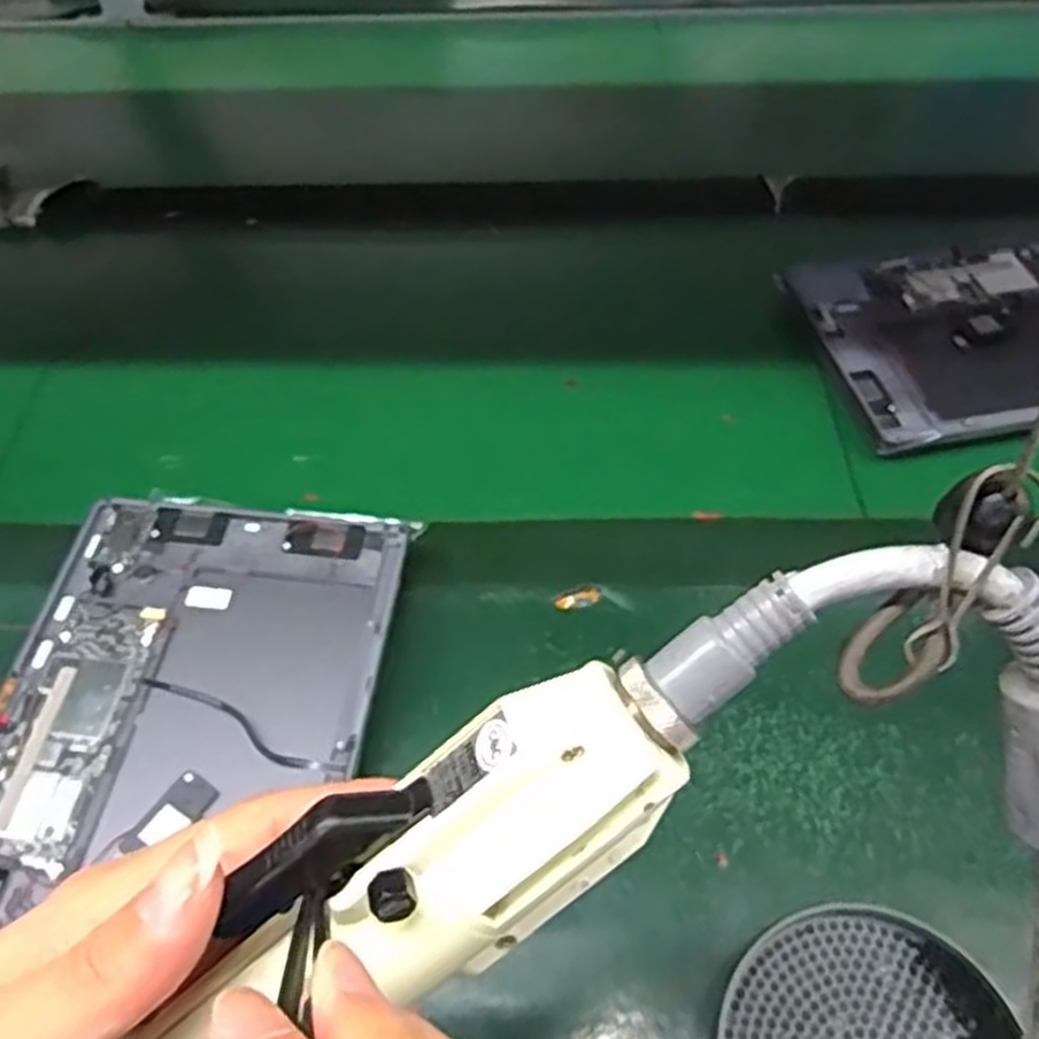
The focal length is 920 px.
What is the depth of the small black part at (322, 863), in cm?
18.0
